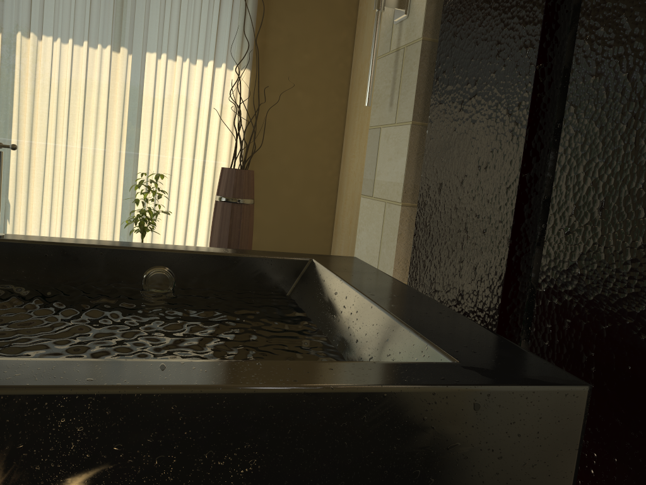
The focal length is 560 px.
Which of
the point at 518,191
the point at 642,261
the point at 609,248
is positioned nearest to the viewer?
the point at 642,261

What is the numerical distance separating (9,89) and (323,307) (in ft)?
9.43

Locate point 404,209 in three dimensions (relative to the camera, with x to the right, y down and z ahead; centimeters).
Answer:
(31, -9, 215)

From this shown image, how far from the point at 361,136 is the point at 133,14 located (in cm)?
160

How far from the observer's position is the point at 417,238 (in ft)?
6.65

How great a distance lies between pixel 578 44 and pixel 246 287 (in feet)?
3.52

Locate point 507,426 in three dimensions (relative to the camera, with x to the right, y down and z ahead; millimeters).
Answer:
(260, 271, 788)

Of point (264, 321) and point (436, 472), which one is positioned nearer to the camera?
point (436, 472)

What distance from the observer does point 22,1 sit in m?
3.29

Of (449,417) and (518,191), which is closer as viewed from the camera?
(449,417)

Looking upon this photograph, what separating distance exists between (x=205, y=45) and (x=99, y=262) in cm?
243

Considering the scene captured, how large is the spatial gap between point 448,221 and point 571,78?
62cm

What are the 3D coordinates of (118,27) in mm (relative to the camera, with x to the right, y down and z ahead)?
(-1253, -1267, 3434)

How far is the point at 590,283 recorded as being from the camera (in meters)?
1.21

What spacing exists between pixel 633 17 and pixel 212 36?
293cm

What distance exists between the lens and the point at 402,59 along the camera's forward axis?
2240 mm

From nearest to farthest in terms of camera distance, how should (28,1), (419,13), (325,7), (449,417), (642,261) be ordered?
(449,417)
(642,261)
(419,13)
(28,1)
(325,7)

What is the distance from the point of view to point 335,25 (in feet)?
12.6

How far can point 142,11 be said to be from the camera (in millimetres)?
3473

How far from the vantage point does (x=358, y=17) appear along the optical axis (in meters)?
3.84

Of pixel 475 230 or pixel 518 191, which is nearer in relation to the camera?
pixel 518 191

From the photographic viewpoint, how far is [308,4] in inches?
149

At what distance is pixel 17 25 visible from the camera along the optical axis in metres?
3.30
